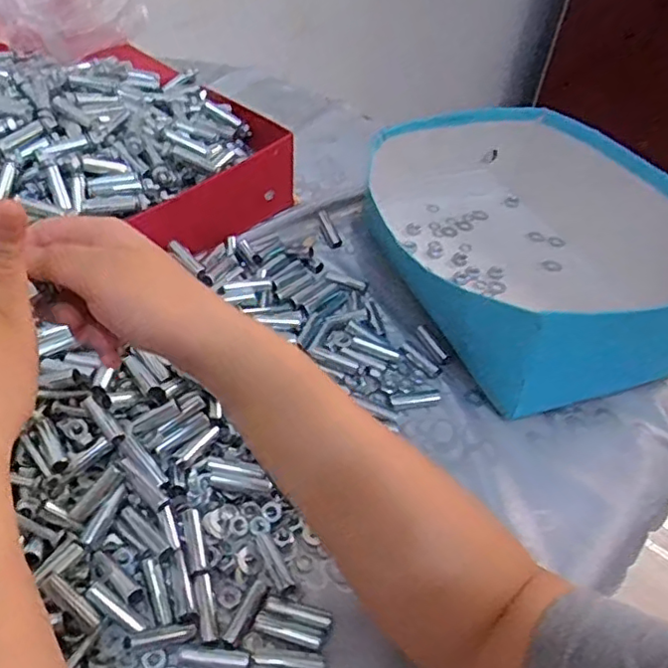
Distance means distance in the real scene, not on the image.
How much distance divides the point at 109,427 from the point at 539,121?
20.08 inches

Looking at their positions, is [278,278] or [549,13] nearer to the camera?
[278,278]

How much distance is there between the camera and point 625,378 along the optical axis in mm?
474

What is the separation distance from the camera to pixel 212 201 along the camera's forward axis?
21.29 inches

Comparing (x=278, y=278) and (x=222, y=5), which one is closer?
(x=278, y=278)

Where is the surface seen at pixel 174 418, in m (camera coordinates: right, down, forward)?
(-0.106, 0.056, 0.391)

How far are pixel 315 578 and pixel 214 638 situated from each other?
7.0 cm

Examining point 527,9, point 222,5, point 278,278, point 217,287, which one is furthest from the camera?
point 527,9

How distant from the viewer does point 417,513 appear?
0.29 meters

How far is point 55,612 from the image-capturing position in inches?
12.21

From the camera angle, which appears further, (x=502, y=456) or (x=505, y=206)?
(x=505, y=206)

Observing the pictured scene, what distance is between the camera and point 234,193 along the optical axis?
56.0cm

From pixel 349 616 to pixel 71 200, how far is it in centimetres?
36.6

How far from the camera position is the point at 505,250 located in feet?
2.01

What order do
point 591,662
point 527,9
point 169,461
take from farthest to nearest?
point 527,9 > point 169,461 > point 591,662

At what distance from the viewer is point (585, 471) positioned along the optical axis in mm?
439

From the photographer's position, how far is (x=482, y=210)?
663 millimetres

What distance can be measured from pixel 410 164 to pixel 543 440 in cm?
32.1

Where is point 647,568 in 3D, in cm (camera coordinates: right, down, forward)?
(83.6, 62.7, 165.1)

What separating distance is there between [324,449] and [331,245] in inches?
13.70

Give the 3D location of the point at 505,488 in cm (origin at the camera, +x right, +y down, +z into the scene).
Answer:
(11.8, 10.7, 42.2)

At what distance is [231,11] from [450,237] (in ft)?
3.41

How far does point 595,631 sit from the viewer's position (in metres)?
0.27
